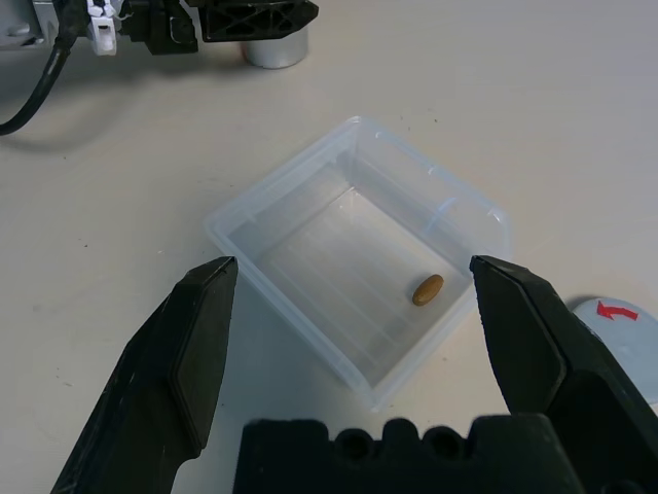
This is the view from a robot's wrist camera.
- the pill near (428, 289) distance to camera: 21.2cm
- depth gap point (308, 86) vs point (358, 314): 10.1cm
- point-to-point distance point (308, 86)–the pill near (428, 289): 18.9cm
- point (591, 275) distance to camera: 22.2cm
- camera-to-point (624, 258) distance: 22.7cm
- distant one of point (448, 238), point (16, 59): Point (16, 59)
